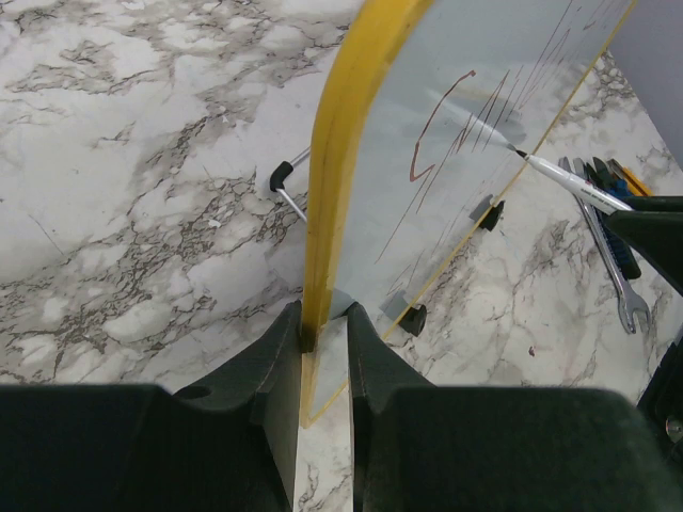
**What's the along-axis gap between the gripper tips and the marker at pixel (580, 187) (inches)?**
about 4.6 inches

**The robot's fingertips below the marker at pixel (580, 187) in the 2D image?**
yes

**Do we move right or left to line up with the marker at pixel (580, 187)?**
right

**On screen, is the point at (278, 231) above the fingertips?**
yes

